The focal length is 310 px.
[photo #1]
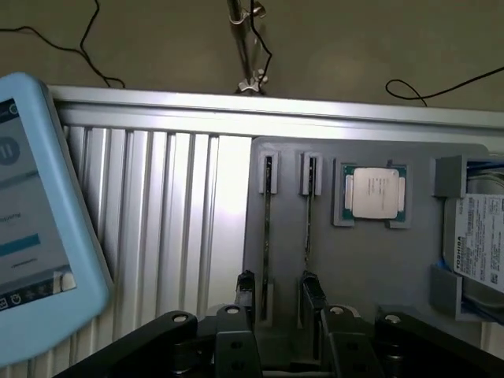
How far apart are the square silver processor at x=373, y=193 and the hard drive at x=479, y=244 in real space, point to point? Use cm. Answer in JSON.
{"answer_cm": 8.0}

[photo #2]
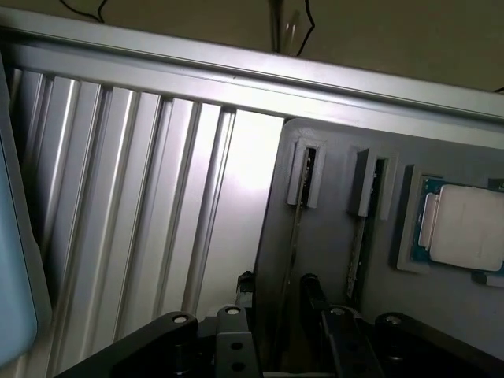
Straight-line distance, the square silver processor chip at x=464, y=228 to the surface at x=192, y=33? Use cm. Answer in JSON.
{"answer_cm": 113.7}

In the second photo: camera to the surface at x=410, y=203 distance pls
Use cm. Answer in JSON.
{"answer_cm": 16.8}

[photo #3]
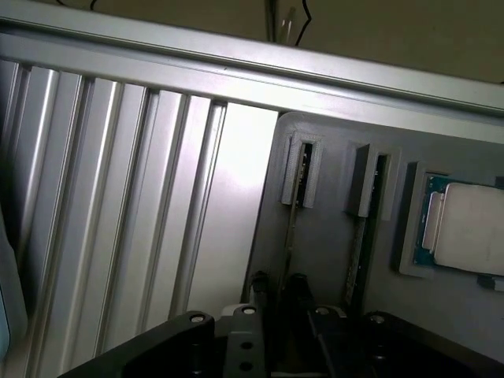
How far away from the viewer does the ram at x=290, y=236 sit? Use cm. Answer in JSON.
{"answer_cm": 16.2}

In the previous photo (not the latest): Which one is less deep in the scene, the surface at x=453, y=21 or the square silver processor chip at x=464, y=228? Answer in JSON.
{"answer": "square silver processor chip at x=464, y=228"}

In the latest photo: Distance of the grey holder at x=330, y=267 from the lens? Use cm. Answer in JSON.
{"answer_cm": 16.7}

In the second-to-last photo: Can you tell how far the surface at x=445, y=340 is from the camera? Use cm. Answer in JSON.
{"answer_cm": 8.8}

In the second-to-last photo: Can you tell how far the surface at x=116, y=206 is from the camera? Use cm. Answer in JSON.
{"answer_cm": 19.6}

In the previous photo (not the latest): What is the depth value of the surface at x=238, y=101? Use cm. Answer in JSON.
{"answer_cm": 18.9}

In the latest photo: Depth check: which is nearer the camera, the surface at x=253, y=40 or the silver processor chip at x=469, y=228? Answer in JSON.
{"answer": "silver processor chip at x=469, y=228"}

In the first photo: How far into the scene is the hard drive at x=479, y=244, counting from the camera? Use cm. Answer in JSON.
{"answer_cm": 21.4}

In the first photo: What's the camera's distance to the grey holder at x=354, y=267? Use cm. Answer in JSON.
{"answer_cm": 27.0}

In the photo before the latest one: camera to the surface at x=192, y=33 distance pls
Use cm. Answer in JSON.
{"answer_cm": 108.6}

